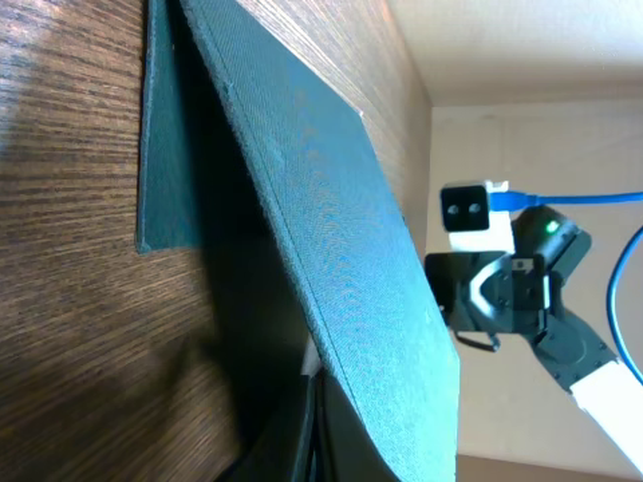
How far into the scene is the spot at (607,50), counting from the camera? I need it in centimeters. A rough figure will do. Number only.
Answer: 58
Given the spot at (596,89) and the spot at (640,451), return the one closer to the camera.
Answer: spot at (640,451)
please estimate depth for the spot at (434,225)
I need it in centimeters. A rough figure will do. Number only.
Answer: 94
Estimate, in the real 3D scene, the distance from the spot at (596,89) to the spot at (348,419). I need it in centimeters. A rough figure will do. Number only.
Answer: 91
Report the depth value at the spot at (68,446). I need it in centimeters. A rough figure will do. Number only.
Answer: 10
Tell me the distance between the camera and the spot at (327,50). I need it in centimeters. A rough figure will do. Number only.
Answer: 26
